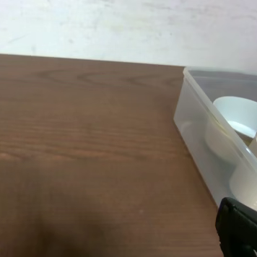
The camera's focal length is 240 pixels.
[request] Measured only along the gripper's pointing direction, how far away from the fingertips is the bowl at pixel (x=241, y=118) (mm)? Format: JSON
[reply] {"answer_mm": 291}
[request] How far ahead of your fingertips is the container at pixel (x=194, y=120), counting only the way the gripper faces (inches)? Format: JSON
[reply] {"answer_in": 9.6}
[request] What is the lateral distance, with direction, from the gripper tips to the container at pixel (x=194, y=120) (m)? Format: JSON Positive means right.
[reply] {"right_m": 0.138}
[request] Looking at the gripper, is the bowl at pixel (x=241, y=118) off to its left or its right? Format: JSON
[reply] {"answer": "right"}
